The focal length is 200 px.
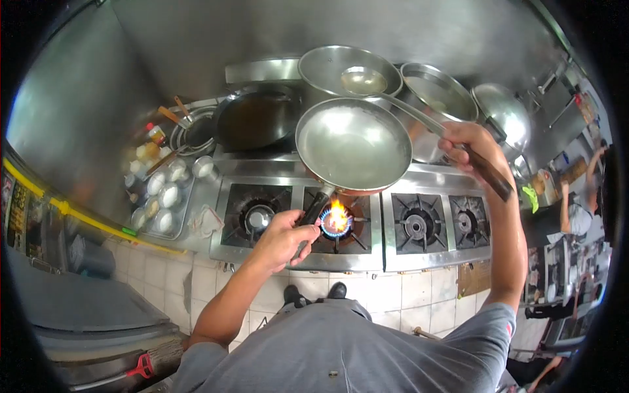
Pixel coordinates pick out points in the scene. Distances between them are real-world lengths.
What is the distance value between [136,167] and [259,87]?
0.740 m

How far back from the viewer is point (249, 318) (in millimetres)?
1306

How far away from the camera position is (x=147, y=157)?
0.753 metres

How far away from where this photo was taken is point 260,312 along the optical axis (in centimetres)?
130.9

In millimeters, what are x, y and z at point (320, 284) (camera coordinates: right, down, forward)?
(73, 668, 1407)

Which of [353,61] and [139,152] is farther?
[139,152]

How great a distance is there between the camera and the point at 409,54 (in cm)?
71.9

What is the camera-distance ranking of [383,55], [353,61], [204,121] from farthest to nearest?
[204,121], [383,55], [353,61]

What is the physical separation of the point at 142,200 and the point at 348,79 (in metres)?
1.071

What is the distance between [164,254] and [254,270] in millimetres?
1813

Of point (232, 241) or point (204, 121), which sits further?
point (204, 121)

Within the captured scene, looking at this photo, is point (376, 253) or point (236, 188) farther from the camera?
point (236, 188)

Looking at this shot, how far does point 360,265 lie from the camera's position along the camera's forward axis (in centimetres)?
82.8

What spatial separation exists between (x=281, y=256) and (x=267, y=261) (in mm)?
22

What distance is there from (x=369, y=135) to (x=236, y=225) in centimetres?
67.4

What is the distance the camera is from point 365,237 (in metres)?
0.840

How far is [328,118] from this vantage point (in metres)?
0.523

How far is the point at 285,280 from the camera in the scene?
1.411m

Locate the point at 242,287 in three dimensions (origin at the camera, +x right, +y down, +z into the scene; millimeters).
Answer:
(-109, 148, 288)

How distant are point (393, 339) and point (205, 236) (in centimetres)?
82.2

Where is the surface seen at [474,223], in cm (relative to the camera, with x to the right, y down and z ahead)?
(97.3, 16.4, 89.6)

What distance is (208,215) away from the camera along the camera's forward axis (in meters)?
0.829

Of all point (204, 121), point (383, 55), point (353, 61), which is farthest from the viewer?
point (204, 121)
